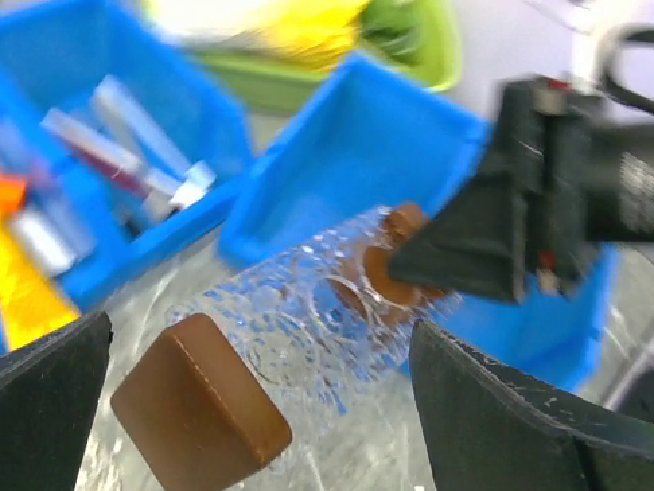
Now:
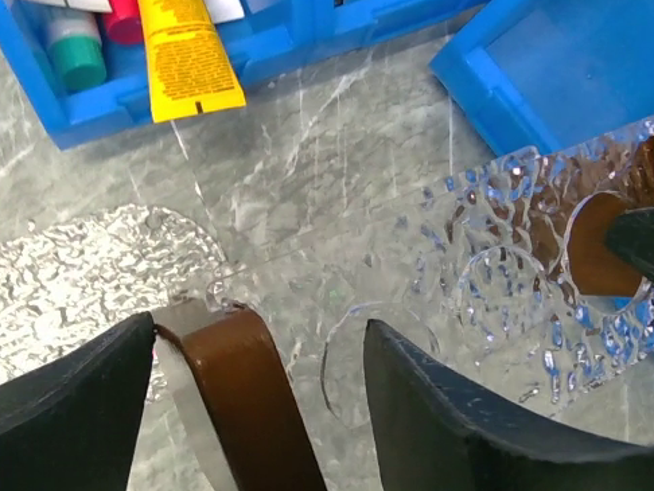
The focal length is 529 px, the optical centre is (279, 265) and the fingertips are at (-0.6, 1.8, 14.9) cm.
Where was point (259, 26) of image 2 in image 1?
[82, 269]
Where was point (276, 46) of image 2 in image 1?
[96, 277]
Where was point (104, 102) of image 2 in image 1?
out of view
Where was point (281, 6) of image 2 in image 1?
[94, 252]
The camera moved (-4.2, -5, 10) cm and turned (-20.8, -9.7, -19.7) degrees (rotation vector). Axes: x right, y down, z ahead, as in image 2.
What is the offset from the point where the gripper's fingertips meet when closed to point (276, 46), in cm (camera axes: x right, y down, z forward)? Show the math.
Match in image 1: (96, 277)
Lens distortion: small
With the camera's turn undone = (96, 277) rotated by (20.8, 9.7, 19.7) degrees = (221, 34)
Parallax in x = 221 - 276 = -55 px
Pixels from centre = 221 - 279 = -58 px
Depth = (focal length * move right - pixels from centre * move ahead) / parallax = (529 * (-4.2) - (-58) * 10) / (-55) = (-2221.8 - (-580)) / (-55) = -1641.8 / (-55) = 29.9 cm
Right of the camera ≈ -0.2 cm
Down from the camera ≈ -12.5 cm
From the fingertips = (right, down, depth) - fingertips = (-0.2, -12.5, 29.9) - (-0.6, 1.8, 14.9) = (0.4, -14.3, 15.0) cm
Between the fingers? no
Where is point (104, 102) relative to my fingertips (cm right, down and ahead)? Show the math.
Match in image 1: out of view, so can't triangulate
Depth ≈ 27.1 cm
Right of the camera = (x - centre x) * depth / focal length = (104 - 279) * 27.1 / 529 = -9.0 cm
Down from the camera = (y - centre y) * depth / focal length = (102 - 265) * 27.1 / 529 = -8.4 cm
From the fingertips = (right, down, depth) - fingertips = (-9.0, -8.4, 27.1) - (-0.6, 1.8, 14.9) = (-8.4, -10.2, 12.2) cm
Between the fingers? no
